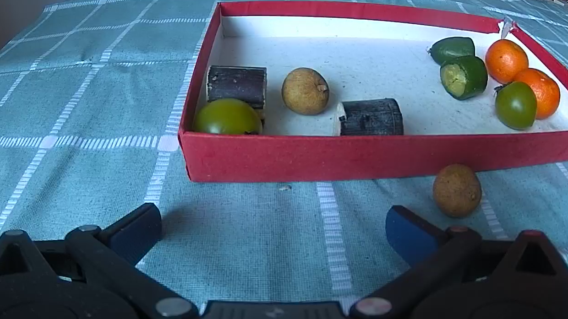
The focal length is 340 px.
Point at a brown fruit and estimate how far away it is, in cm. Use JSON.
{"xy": [305, 90], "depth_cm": 20.0}
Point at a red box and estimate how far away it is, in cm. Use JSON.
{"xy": [376, 155], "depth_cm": 16.0}
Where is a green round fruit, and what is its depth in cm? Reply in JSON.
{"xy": [516, 105], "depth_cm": 19.7}
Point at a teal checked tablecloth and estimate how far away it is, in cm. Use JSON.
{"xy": [55, 111], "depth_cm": 22.4}
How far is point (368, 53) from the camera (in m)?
0.286
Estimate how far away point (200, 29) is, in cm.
33.8
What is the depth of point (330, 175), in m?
0.170
